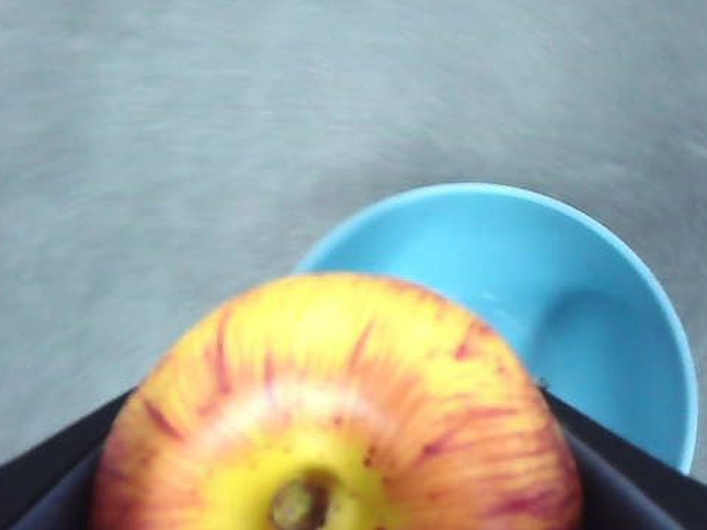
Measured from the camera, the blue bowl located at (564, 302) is 21 centimetres away.
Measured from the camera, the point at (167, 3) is 30 centimetres away.
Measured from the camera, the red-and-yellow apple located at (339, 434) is 8 centimetres away.
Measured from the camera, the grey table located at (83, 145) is 28 centimetres away.
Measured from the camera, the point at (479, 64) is 27 centimetres away.
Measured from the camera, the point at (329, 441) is 8 centimetres away.
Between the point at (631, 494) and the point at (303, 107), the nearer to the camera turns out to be the point at (631, 494).
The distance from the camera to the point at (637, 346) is 19 centimetres.
